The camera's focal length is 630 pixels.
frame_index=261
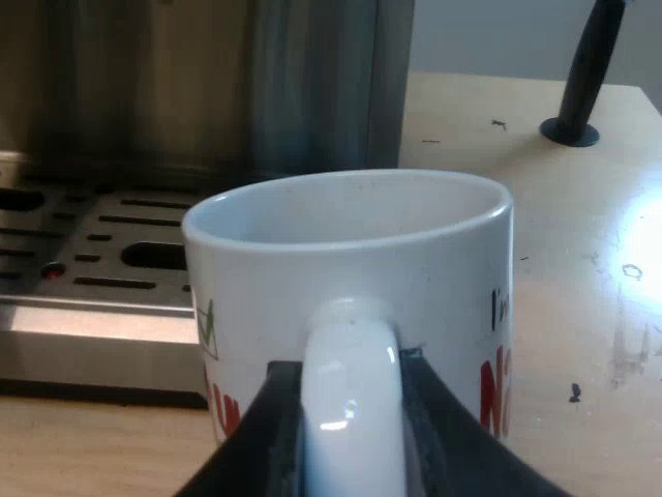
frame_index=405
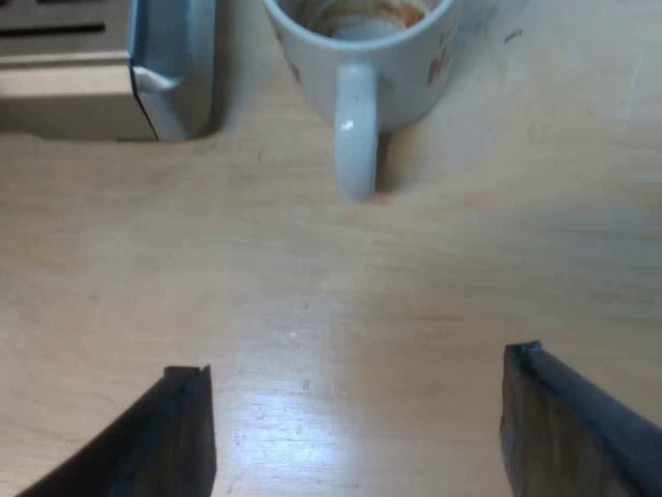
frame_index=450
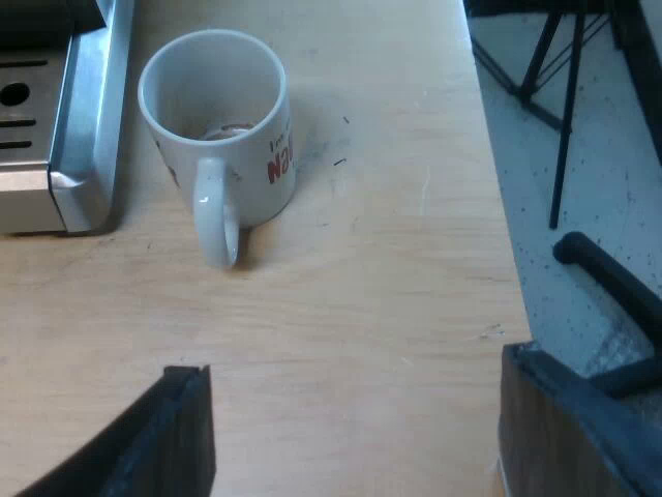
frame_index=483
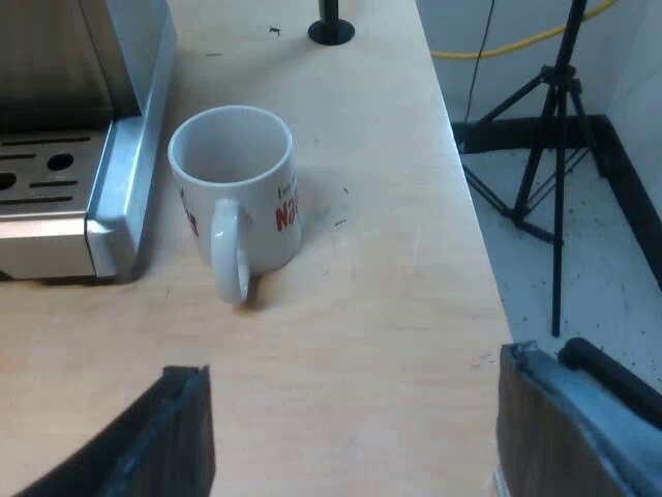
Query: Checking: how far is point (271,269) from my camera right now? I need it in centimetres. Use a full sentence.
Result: The camera is separated from point (271,269) by 47.1 cm.
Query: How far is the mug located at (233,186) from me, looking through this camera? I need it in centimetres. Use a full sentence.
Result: Relative to the camera, the mug located at (233,186) sits at a depth of 39.8 cm.
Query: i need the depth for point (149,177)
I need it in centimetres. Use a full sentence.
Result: Measured from the camera, point (149,177) is 50.2 cm away.
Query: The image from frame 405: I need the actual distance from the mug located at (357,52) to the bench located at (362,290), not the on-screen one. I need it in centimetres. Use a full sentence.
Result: As the crow flies, the mug located at (357,52) to the bench located at (362,290) is 12.0 cm.
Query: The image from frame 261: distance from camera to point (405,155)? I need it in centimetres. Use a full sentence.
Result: Point (405,155) is at a depth of 51.0 cm.
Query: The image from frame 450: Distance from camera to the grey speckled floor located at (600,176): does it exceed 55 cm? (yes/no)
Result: Yes.
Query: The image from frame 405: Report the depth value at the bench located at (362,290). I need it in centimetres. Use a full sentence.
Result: The distance from the camera to the bench located at (362,290) is 30.9 cm.
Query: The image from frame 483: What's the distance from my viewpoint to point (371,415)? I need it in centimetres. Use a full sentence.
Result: The distance between the camera and point (371,415) comes out to 40.0 cm.
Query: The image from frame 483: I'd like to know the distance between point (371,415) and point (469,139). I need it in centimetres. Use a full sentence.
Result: The segment joining point (371,415) and point (469,139) has a length of 132.5 cm.
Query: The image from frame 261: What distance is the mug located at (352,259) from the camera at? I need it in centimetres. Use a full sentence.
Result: From the lens, the mug located at (352,259) is about 12.4 cm away.
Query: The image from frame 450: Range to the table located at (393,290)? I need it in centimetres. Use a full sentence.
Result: Looking through the camera, the table located at (393,290) is about 40.6 cm away.
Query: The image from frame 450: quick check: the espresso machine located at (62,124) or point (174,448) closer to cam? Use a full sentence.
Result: Between the espresso machine located at (62,124) and point (174,448), the one closer to the camera is point (174,448).
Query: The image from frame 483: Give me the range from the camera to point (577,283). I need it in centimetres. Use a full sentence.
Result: Along the camera's viewing axis, point (577,283) is 140.2 cm out.
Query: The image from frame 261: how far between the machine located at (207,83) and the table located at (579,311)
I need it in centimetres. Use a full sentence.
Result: The real-world distance between the machine located at (207,83) and the table located at (579,311) is approximately 24.9 cm.
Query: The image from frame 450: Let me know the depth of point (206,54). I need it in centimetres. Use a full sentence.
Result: The distance between the camera and point (206,54) comes out to 38.1 cm.
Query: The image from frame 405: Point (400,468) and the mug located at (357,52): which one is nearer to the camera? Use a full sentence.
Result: Of point (400,468) and the mug located at (357,52), the lower depth value goes to the mug located at (357,52).
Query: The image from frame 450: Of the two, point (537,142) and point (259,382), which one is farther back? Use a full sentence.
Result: Looking at point (537,142) and point (259,382), the one further back is point (537,142).
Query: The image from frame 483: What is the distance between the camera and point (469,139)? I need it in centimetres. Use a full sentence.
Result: From the lens, point (469,139) is about 162.2 cm away.
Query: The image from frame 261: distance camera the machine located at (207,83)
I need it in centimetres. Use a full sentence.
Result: The camera sees the machine located at (207,83) at a depth of 33.0 cm.
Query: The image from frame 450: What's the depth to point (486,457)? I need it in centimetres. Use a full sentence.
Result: The range from the camera to point (486,457) is 36.2 cm.
